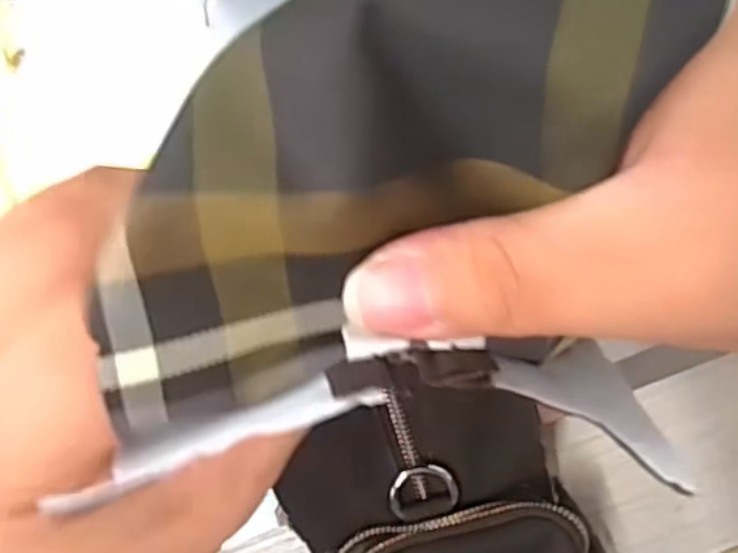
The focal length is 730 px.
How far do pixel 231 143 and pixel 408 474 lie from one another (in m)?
0.222

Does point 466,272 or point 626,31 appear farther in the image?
point 466,272

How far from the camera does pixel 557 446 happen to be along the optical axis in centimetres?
33.9

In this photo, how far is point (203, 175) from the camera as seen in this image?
0.137 m

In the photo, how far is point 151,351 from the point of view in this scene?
5.50 inches

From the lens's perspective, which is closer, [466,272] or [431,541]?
[466,272]

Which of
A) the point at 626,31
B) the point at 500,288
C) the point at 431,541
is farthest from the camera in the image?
the point at 431,541

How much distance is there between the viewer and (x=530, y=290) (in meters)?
0.132

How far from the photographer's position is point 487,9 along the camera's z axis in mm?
125

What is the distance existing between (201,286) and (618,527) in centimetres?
26.8

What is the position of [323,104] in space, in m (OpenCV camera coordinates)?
(-0.007, -0.030, 0.131)

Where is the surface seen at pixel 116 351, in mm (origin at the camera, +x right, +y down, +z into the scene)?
(-41, 12, 137)

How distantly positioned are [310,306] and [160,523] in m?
0.062

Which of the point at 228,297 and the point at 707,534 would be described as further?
the point at 707,534

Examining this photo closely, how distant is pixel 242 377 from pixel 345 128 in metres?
0.051

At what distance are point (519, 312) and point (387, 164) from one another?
0.121ft

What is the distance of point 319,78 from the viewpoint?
0.424 ft

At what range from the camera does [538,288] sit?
131 millimetres

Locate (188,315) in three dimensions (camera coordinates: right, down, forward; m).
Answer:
(-0.031, 0.007, 0.142)

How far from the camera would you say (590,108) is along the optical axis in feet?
0.381

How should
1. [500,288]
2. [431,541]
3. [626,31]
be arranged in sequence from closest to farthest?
1. [626,31]
2. [500,288]
3. [431,541]

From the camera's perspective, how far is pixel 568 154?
126 millimetres

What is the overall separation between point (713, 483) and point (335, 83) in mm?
292
